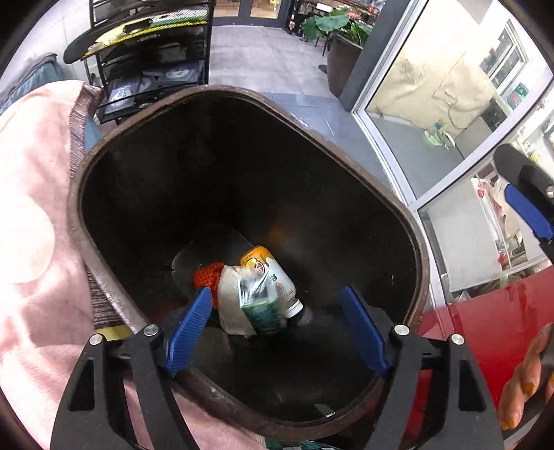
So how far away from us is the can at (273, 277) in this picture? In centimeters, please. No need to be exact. Around 37 cm
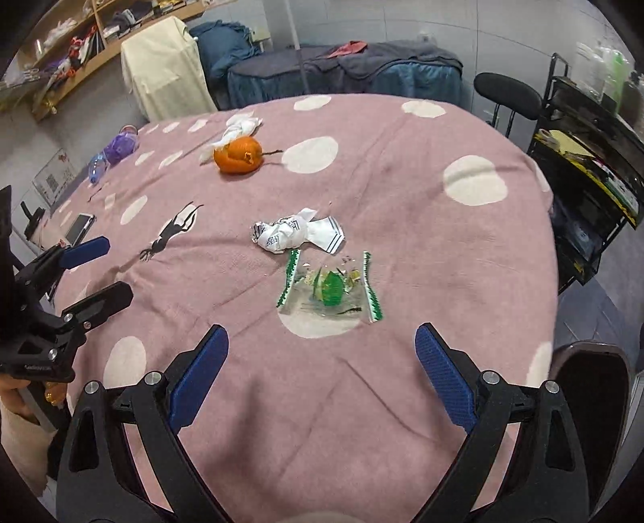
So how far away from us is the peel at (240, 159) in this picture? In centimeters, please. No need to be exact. Around 27 cm
